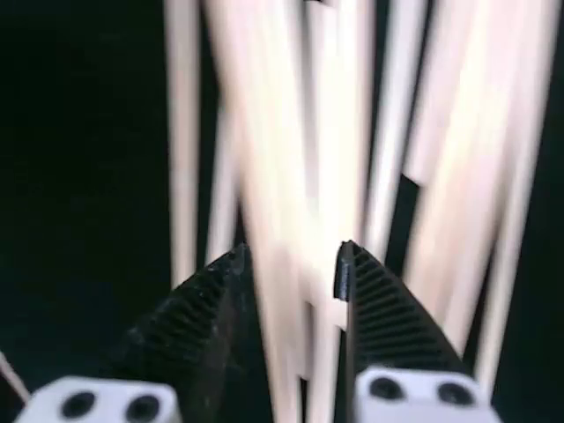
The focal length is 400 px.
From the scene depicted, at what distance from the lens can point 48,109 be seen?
0.146 meters

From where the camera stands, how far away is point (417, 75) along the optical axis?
5.87 inches

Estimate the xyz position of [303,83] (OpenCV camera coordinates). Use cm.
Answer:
(0.4, -4.8, 14.8)

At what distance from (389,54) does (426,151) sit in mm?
39

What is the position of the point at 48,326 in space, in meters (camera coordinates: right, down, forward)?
(-0.101, 0.047, 0.164)

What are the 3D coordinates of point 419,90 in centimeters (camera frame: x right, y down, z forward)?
(4.8, -4.6, 15.0)

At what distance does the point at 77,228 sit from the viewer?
15.5 cm

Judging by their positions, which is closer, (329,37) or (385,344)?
(385,344)

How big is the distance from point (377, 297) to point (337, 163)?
0.064 meters

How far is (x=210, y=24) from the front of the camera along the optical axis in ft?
0.468

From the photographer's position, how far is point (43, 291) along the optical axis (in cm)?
16.0

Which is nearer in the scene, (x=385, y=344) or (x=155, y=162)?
(x=385, y=344)

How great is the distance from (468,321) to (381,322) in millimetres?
96

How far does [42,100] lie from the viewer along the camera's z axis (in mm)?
146

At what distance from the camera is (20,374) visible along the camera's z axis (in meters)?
0.170

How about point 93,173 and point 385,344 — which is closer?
point 385,344

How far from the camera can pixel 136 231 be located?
157 millimetres

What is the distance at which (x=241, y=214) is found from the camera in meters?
0.158

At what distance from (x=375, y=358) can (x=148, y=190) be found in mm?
108

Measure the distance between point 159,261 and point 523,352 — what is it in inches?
6.42

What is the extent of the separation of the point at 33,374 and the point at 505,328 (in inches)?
8.08
